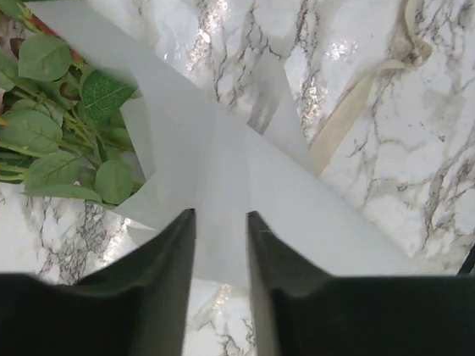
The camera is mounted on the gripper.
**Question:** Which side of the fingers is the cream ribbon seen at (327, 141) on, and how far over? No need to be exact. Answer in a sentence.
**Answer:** The left-right offset of the cream ribbon seen at (327, 141) with respect to the end effector is 10 cm right.

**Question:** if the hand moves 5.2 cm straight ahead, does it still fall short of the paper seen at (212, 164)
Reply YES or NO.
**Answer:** YES.

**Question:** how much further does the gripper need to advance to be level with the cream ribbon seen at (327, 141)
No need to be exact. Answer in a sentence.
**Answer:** The approach depth from the fingertips to the cream ribbon seen at (327, 141) is about 16 cm.

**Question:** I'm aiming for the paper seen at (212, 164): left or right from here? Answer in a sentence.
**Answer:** Relative to the gripper, the paper seen at (212, 164) is on the left.

